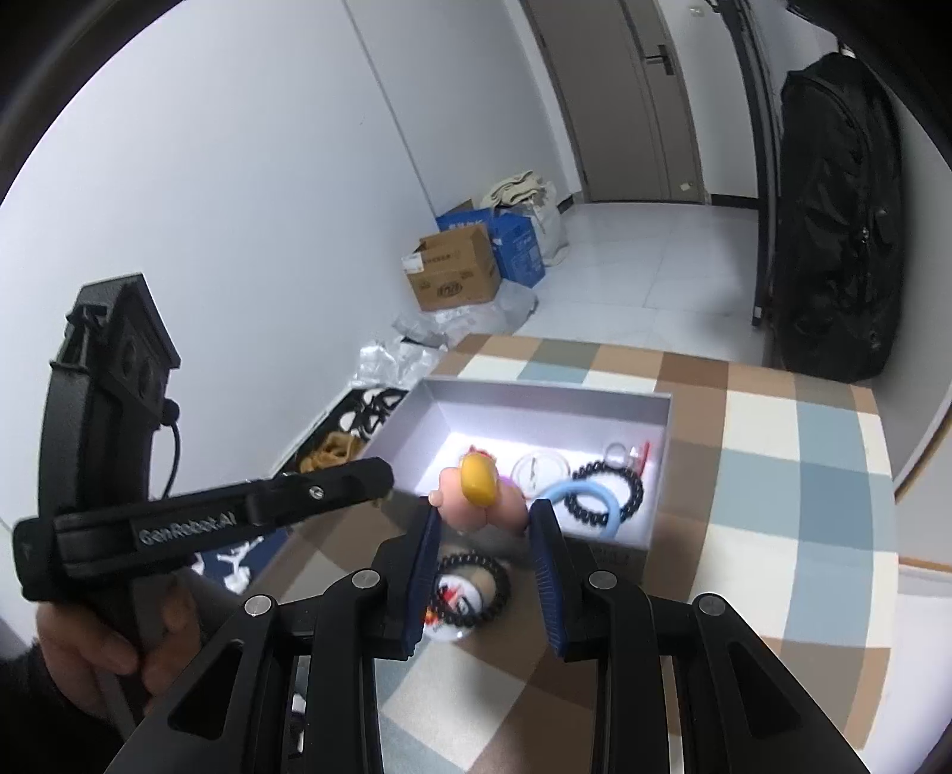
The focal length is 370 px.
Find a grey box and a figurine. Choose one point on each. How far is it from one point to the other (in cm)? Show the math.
Grey box: pixel (507, 417), depth ~ 26.3 cm
Figurine: pixel (470, 498), depth ~ 10.7 cm
Offset in the image plane ~ 3.0 cm
Depth offset = 26.3 - 10.7 = 15.6 cm
Straight-line distance = sqrt(offset in the image plane**2 + depth offset**2) = sqrt(3.0**2 + 15.6**2) = 15.9 cm
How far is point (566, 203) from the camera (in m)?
2.15
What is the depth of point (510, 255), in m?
1.24
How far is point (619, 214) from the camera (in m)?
1.86
